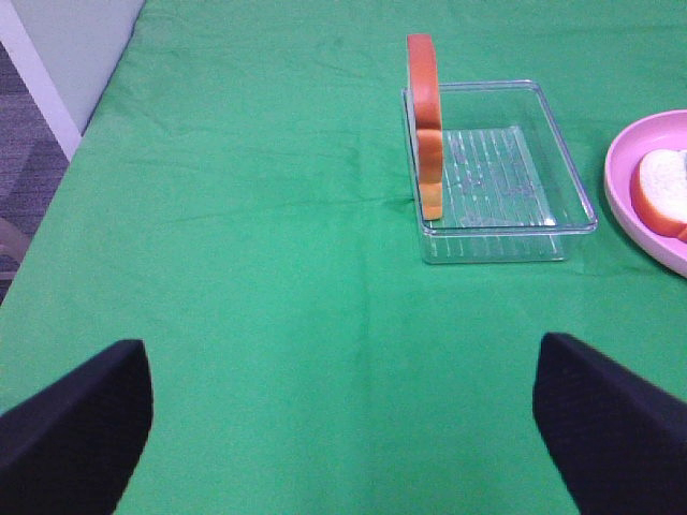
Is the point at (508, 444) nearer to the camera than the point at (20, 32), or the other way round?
In the depth comparison of the point at (20, 32) and the point at (508, 444), the closer one is the point at (508, 444).
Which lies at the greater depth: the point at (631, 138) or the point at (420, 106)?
When the point at (631, 138) and the point at (420, 106) are compared by camera distance, the farther is the point at (631, 138).
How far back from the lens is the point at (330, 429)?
From the lens, the point at (330, 429) is about 36.0 centimetres away.
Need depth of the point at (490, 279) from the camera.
The z-distance from the camera to the point at (490, 279) is 43.2 centimetres.
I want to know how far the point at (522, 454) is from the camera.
Along the camera's viewing axis, the point at (522, 454) is 34.5 centimetres out.
